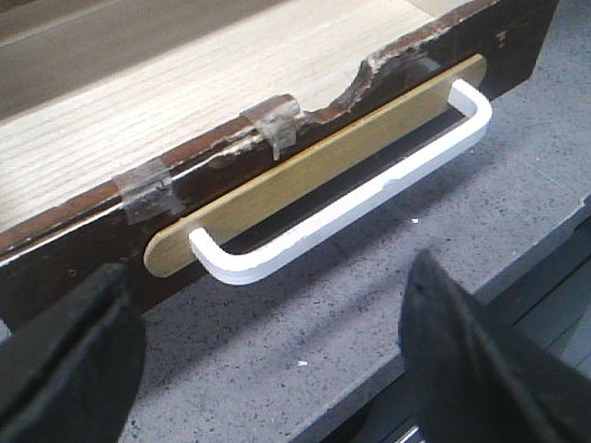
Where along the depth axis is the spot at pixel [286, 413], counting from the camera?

around 36.1 centimetres

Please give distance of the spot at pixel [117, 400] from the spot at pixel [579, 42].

around 58.2 centimetres

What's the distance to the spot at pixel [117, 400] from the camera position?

around 10.2 centimetres

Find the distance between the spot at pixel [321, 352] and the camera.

around 38.3 centimetres

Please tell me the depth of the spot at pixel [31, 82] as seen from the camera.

around 36.7 centimetres

